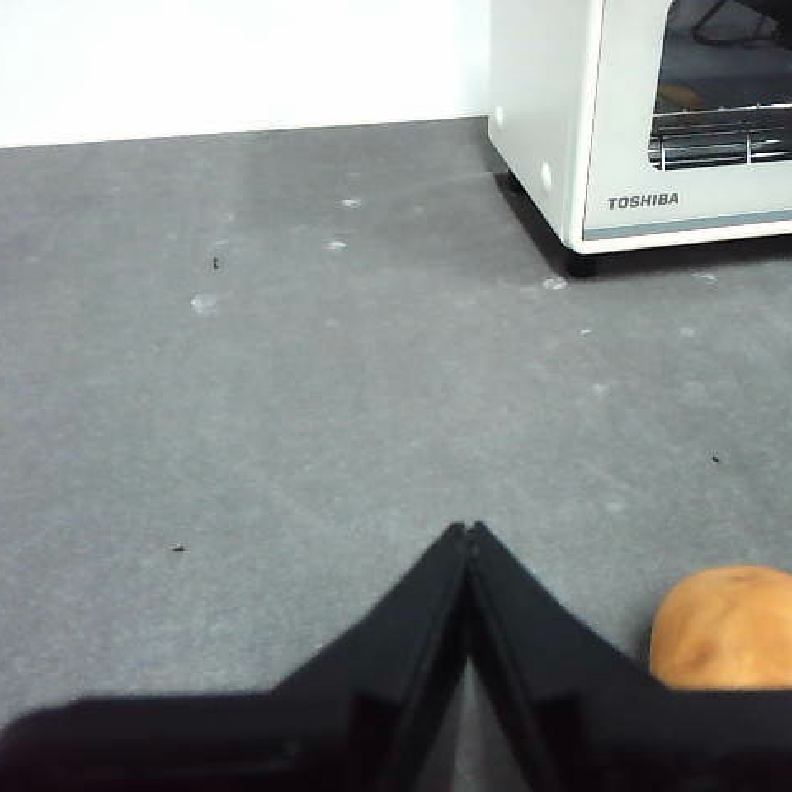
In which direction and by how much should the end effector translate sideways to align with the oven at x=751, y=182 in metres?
Right 0.158 metres
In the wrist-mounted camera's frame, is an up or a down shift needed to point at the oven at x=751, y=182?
Up
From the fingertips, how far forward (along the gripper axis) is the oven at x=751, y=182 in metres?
About 0.330 metres
